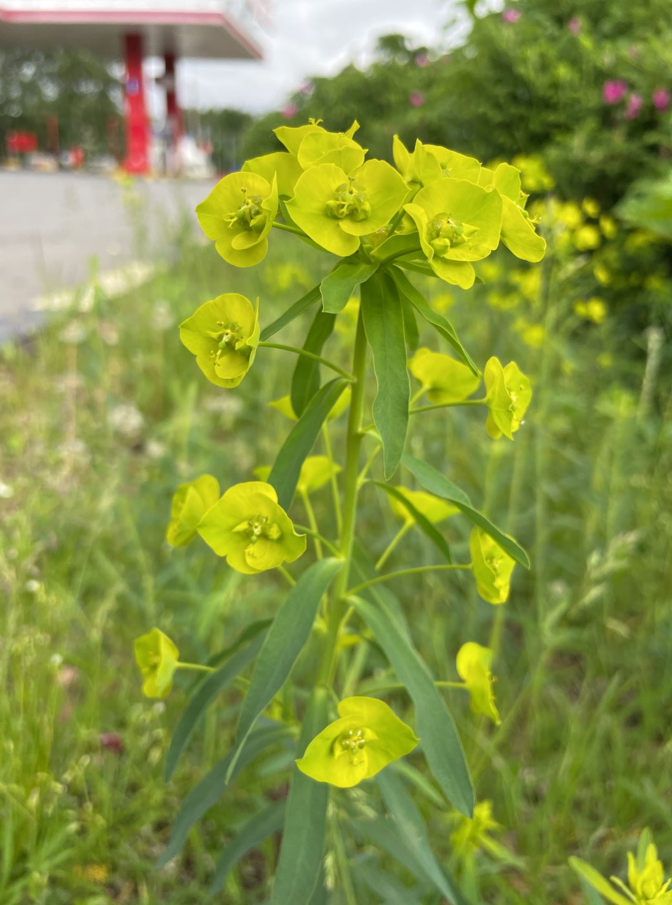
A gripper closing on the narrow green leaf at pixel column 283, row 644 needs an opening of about 10 mm.
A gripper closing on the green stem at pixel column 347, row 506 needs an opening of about 3 mm.
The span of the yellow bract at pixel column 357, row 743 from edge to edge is 29 mm.
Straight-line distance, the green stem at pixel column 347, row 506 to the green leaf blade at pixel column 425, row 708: 62 mm.
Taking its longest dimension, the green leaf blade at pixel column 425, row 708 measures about 67 mm.
